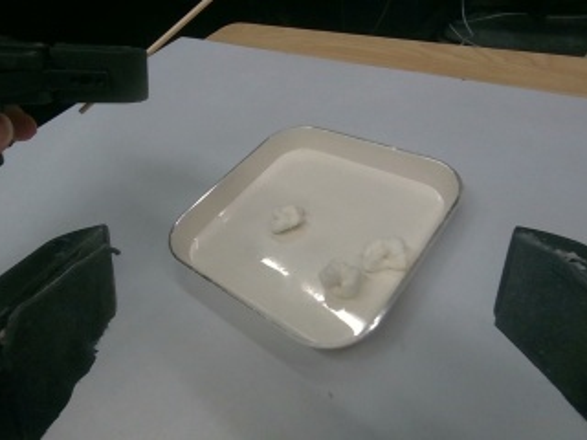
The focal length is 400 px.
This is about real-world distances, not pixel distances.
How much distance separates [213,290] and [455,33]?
1.782m

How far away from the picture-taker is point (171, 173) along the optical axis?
0.341 metres

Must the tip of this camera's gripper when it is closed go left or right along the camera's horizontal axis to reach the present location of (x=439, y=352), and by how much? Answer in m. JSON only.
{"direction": "right", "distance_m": 0.070}

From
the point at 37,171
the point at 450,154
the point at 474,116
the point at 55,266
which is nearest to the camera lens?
the point at 55,266

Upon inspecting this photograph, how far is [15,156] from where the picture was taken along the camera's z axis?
16.43 inches

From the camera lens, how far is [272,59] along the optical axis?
1.484ft

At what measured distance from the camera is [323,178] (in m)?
0.297

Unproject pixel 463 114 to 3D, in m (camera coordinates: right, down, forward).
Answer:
(0.131, -0.082, 0.320)

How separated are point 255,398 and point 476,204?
17.5 cm

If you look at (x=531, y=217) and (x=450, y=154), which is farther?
(x=450, y=154)

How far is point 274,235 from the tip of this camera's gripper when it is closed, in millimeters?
155

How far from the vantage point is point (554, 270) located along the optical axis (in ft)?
0.248

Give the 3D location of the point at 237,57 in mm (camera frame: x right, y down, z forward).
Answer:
(-68, -196, 476)

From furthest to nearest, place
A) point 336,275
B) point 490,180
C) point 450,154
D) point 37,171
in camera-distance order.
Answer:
1. point 37,171
2. point 450,154
3. point 490,180
4. point 336,275

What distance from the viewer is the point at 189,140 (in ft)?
1.215

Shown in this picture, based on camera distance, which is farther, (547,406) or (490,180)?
(490,180)

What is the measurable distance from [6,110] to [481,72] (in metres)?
0.390

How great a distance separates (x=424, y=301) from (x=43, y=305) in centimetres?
19.4

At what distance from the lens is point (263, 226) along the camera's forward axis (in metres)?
0.275

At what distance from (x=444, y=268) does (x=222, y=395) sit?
138 mm

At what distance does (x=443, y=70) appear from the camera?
1.333 ft

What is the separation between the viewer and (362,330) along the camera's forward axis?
208 mm

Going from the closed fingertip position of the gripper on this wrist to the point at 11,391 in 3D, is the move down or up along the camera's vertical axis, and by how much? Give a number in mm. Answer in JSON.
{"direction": "down", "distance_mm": 18}

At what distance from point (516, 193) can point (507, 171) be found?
21mm

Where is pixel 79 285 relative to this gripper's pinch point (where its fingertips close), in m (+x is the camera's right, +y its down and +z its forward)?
(-0.039, 0.005, -0.043)

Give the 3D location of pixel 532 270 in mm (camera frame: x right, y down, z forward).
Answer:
(46, 10, 80)

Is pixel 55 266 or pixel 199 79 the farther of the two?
pixel 199 79
